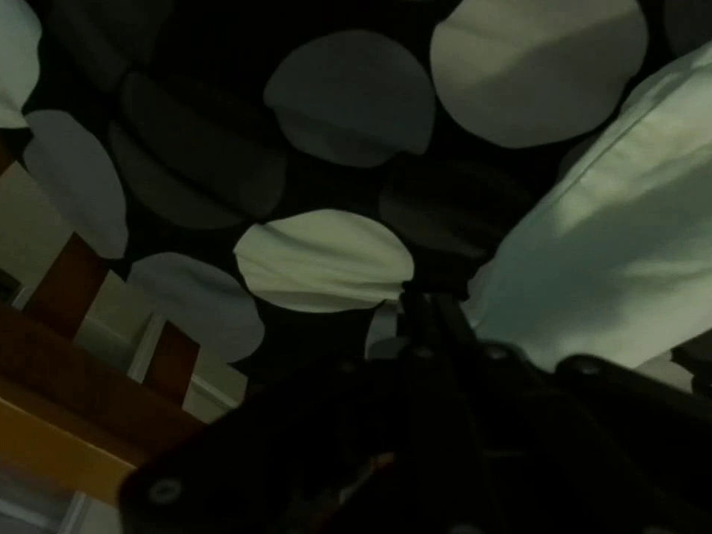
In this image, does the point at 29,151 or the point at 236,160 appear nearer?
the point at 236,160

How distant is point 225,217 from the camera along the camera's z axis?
13.40 inches

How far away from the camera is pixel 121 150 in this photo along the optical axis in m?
0.335

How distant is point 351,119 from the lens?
0.306m

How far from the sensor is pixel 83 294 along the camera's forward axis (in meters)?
0.394

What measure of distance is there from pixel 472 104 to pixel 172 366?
302 mm

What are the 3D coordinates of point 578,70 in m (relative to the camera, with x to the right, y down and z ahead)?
(0.105, -0.093, 0.264)

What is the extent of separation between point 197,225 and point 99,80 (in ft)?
0.349

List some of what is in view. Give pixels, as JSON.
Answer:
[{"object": "pillowcase", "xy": [656, 222]}]

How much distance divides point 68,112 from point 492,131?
263 millimetres

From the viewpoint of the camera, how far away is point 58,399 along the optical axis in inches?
12.94

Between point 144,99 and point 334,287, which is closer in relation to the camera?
point 144,99

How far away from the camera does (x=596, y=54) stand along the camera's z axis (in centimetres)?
25.9

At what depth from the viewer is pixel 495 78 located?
27.4 cm

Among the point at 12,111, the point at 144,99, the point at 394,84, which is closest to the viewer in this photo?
the point at 394,84

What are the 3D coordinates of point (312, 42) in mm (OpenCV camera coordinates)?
(-24, -120, 291)

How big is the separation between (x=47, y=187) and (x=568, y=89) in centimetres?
34.8

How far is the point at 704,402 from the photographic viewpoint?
4.41 inches
